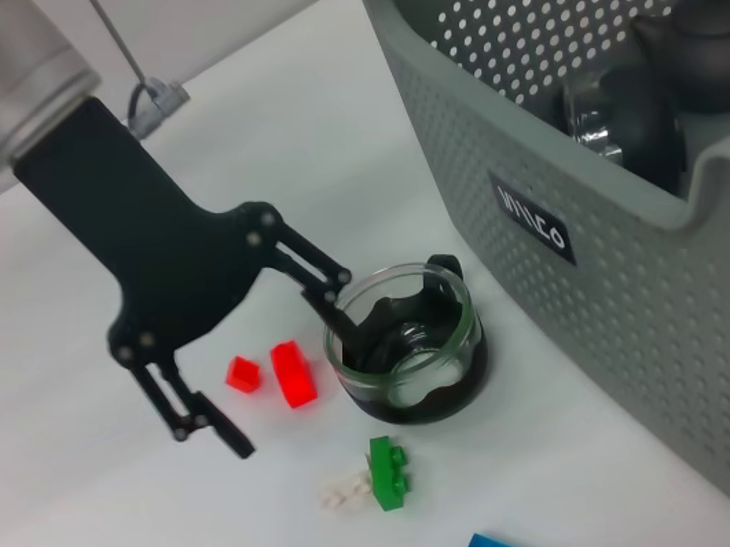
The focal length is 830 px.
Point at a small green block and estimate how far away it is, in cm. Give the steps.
Pixel: (388, 472)
Edges: (385, 436), (390, 510)
Size in pixels = sqrt((390 - 385)**2 + (510 - 436)**2) = 74 px
Actual size ~ 3.4 cm
Distance = focal length * actual size / size in pixels = 830 * 3.4 / 74 = 38.1 cm
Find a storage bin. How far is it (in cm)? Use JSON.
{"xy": [645, 274], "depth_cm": 26.4}
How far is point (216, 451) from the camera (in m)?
0.454
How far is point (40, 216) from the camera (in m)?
0.728
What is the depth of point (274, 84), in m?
0.715
